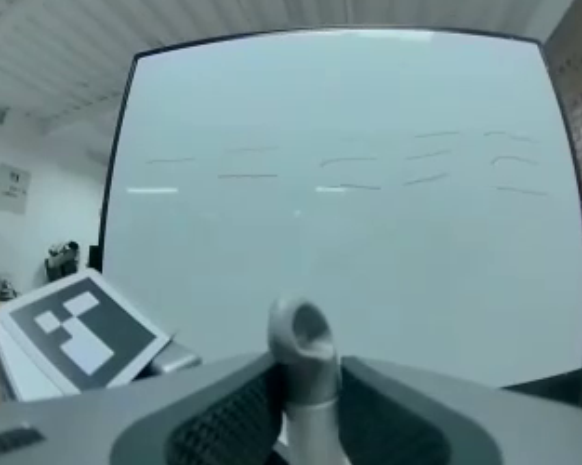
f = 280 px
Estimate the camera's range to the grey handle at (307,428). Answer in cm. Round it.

~10 cm

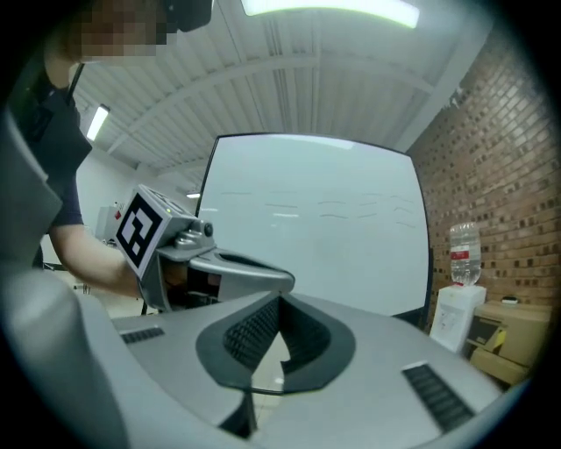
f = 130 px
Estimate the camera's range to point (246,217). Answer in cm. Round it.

~52 cm

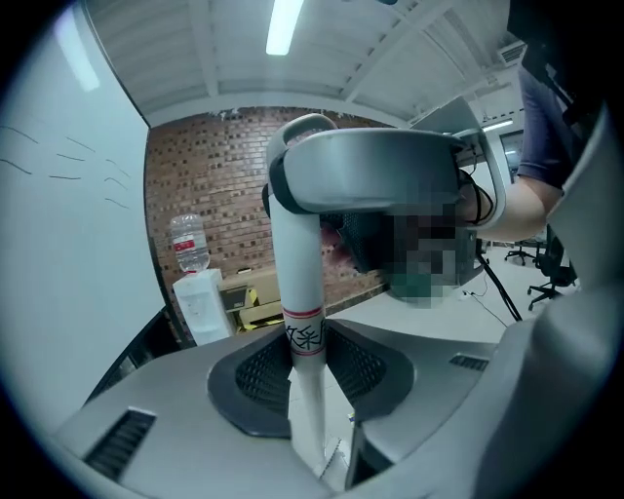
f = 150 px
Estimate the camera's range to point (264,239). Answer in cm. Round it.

~133 cm

